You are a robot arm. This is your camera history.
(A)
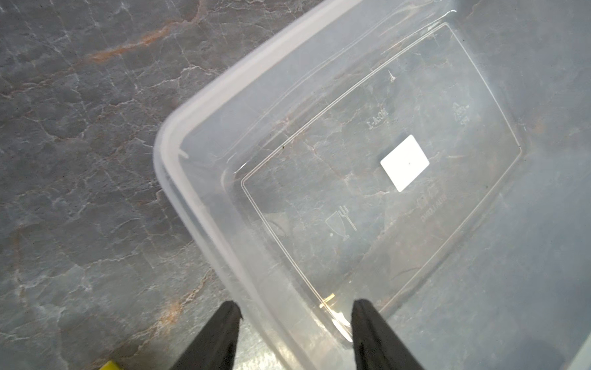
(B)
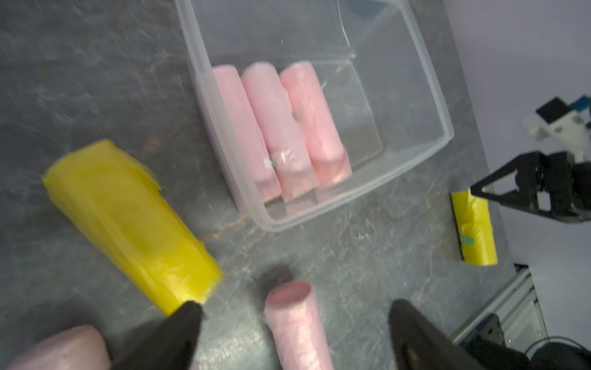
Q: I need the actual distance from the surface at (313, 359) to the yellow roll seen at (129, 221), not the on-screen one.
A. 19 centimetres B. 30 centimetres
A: A
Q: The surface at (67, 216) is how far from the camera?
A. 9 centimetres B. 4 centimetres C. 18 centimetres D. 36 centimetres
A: C
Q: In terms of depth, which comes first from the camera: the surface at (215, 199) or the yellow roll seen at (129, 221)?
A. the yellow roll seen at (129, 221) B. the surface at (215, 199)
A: A
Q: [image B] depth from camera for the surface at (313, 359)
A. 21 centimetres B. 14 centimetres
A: A
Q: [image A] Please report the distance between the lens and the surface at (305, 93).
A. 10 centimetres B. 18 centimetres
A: B
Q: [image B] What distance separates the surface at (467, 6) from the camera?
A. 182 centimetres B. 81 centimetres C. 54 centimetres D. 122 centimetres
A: C
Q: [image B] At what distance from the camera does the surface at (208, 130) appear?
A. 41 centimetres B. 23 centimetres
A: B
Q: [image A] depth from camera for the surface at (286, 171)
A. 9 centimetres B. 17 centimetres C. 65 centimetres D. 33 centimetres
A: B
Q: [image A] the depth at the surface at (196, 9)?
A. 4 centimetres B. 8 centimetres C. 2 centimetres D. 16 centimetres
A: D
